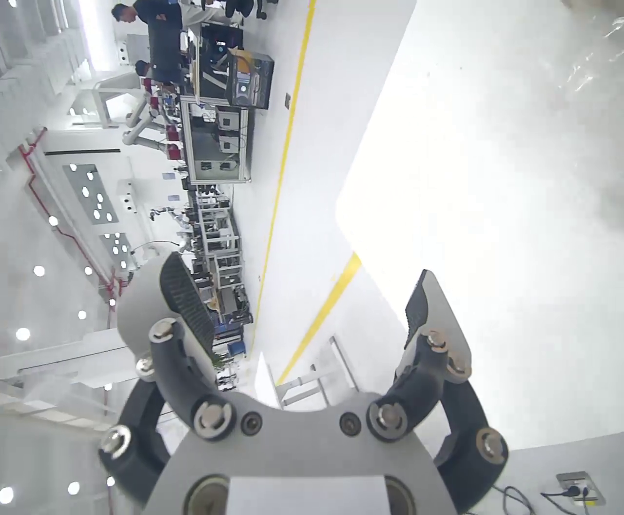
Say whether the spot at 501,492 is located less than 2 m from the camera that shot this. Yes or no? Yes.
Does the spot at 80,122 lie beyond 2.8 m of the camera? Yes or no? Yes.
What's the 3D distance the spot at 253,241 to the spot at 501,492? 3.80 m.
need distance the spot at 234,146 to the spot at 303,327 2.60 m.
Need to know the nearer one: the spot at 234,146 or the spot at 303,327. The spot at 303,327.
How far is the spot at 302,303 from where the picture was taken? 2.48 m.
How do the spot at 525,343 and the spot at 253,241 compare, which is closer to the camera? The spot at 525,343.
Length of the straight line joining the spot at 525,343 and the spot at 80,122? 7.47 m.
